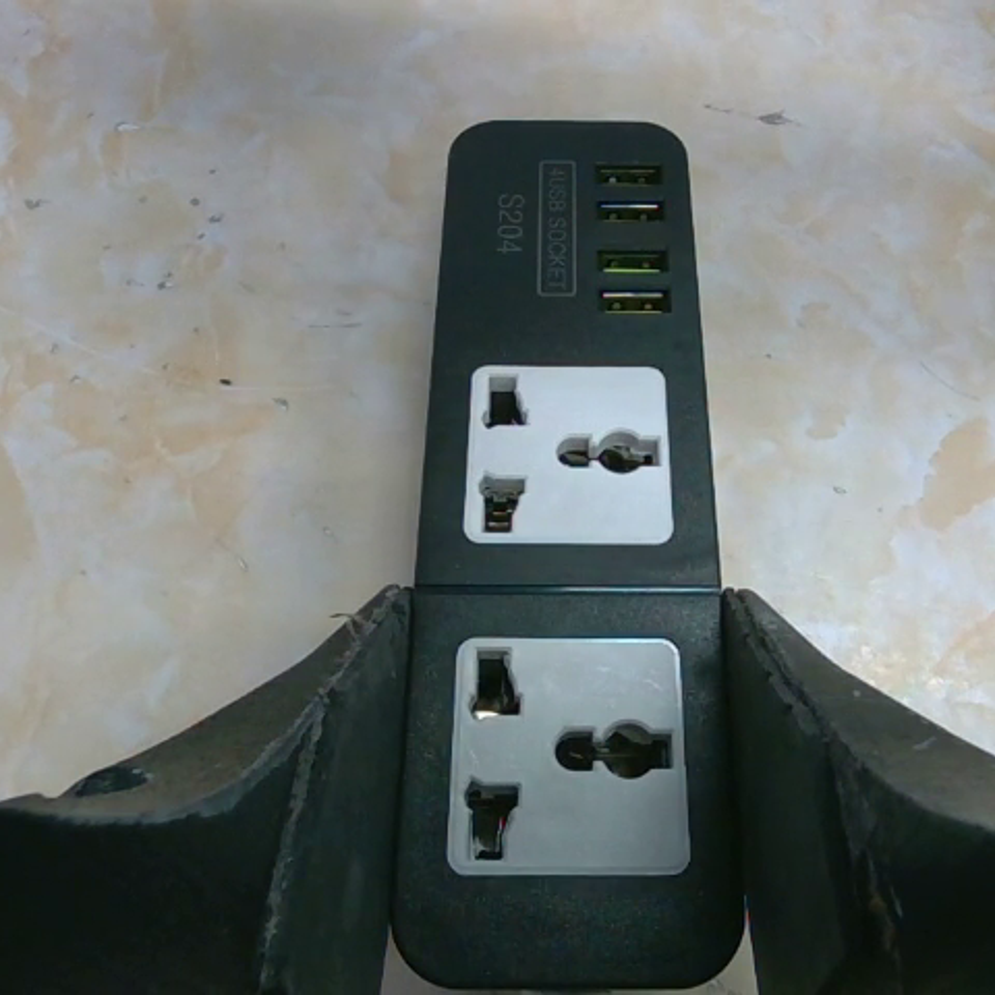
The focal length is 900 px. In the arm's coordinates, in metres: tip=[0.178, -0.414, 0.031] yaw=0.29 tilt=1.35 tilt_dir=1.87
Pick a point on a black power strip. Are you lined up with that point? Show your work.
Black power strip: at (558, 564)
Going straight down, the gripper lands at: (570, 613)
Offset right in the picture ≈ -0.002 m
Offset up in the picture ≈ 0.004 m
Picture right, in the arm's axes = (cos(yaw), sin(yaw)) = (cos(0.29), sin(0.29)) = (0.958, 0.286)
Picture up, in the arm's axes = (-sin(yaw), cos(yaw)) = (-0.286, 0.958)
Move = offset right × picture right + offset up × picture up = -0.002 × (0.958, 0.286) + 0.004 × (-0.286, 0.958) = (-0.003, 0.003) m
Target = tip + move = (0.178, -0.414) + (-0.003, 0.003) = (0.175, -0.411) m
Length of the move = √((-0.003)² + 0.003²) = 0.004 m
Lined up (within 0.02 m)? 0.004 < 0.02, so yes
